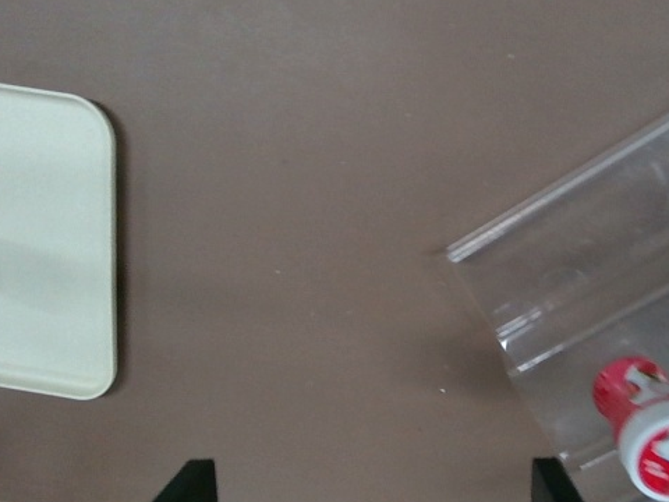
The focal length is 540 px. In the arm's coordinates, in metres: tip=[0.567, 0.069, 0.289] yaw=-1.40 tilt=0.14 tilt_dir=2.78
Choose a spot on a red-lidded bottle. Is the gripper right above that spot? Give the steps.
Red-lidded bottle: pixel (661, 432)
Spot straight below the gripper: (424, 254)
Offset right in the picture: about 0.132 m
Offset up in the picture: about -0.062 m
Picture right, in the arm's axes = (cos(yaw), sin(yaw)) = (cos(-1.40), sin(-1.40)) = (0.170, -0.985)
Picture up, in the arm's axes = (-sin(yaw), cos(yaw)) = (0.985, 0.170)
Move = offset right * picture right + offset up * picture up = 0.132 * (0.170, -0.985) + (-0.062) * (0.985, 0.170) = (-0.039, -0.141) m
New position = tip + move = (0.567, 0.069) + (-0.039, -0.141) = (0.528, -0.072) m
Distance to move = sqrt((-0.039)^2 + (-0.141)^2) = 0.146 m
Lined up (within 0.02 m)? 0.146 >= 0.02, so no
